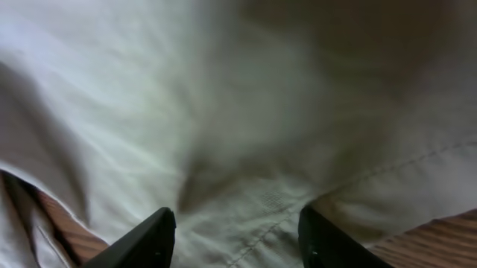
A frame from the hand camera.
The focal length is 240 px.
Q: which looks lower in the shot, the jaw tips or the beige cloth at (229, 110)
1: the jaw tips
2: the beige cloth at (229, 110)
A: 1
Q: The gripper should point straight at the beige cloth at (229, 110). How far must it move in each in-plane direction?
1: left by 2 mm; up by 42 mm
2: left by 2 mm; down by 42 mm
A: 1
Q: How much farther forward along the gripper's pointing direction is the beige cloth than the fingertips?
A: 12 mm
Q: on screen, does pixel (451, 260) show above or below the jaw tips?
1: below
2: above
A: 1
